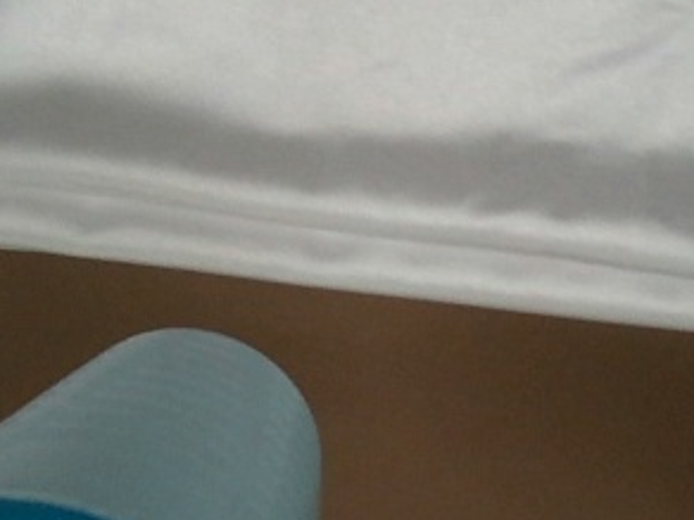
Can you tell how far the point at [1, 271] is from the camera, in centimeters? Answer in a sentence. The range from the camera to the point at [1, 271] is 36.1 cm.
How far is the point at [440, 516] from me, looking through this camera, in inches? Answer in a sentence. Measured from the camera, the point at [440, 516] is 13.8 in away.
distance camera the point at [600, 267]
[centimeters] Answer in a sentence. The point at [600, 267] is at a depth of 31.0 cm.
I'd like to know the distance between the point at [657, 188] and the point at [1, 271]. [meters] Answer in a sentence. The distance from the point at [657, 188] to the point at [1, 271] is 0.246 m.
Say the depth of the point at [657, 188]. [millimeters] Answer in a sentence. The point at [657, 188] has a depth from the camera of 300 mm.
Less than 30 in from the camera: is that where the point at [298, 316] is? yes
